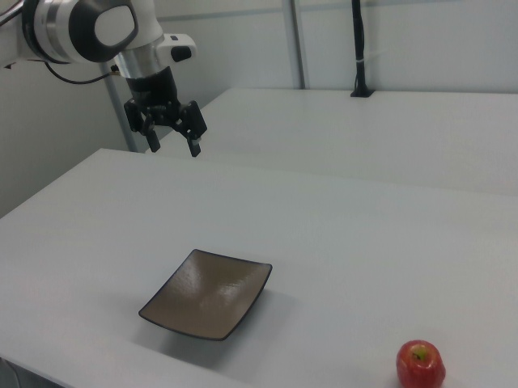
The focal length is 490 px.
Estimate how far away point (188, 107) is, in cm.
82.1
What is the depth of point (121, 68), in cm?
78.0
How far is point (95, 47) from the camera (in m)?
0.665
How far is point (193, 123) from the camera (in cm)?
83.2
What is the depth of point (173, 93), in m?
0.826
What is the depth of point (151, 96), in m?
0.805
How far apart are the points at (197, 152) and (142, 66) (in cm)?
18.3
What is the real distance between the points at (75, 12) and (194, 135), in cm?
27.9
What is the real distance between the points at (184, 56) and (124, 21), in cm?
12.7
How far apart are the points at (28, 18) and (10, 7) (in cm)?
4.7
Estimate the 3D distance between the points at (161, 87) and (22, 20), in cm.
21.8
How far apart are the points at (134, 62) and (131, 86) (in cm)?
5.4
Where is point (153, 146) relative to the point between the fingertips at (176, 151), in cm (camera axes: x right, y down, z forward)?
-4.4, -1.0, 0.6
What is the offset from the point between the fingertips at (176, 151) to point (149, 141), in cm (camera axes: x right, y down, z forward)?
-4.9, -1.9, -0.4
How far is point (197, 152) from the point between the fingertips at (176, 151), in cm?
5.5
